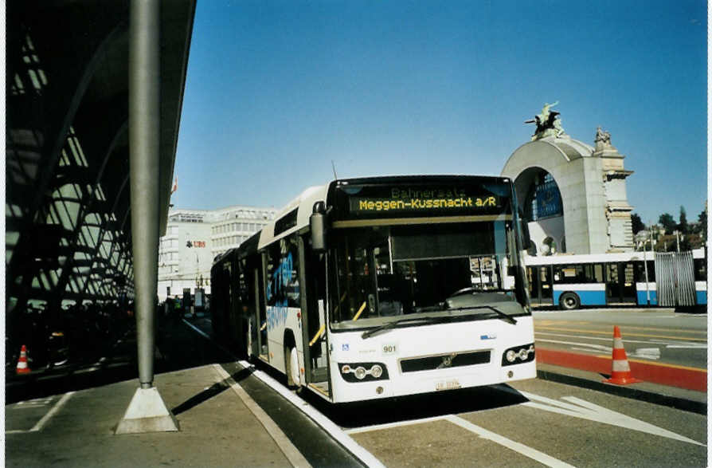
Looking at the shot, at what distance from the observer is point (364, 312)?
279 inches

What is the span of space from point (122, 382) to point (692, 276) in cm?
2574

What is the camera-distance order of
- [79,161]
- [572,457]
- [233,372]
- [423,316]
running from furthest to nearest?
[79,161] > [233,372] > [423,316] > [572,457]

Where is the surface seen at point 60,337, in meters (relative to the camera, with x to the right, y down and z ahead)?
(-8.34, 2.92, 17.66)

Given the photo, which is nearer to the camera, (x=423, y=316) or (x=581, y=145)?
(x=423, y=316)

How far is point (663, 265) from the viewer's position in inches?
1178

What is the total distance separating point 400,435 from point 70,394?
272 inches

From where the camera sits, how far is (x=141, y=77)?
772 cm

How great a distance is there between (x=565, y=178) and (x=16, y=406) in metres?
45.0

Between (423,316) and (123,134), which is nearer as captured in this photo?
(423,316)

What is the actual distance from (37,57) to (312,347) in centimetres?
1296

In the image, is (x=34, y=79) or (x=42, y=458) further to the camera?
(x=34, y=79)

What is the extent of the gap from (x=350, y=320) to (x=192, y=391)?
5001 millimetres

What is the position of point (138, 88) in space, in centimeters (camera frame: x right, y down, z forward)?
(-267, -179, 771)

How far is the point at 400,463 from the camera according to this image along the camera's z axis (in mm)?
5824

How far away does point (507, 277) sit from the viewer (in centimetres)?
769

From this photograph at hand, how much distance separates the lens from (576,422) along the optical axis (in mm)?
7000

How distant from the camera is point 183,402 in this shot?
9727 millimetres

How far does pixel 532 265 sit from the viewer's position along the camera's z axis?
115 ft

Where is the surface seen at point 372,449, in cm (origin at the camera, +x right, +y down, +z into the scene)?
(17, 220, 640)

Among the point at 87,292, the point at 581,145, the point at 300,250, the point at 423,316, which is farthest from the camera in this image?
the point at 581,145

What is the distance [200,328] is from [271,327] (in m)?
24.5

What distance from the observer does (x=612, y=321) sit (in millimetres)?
22906
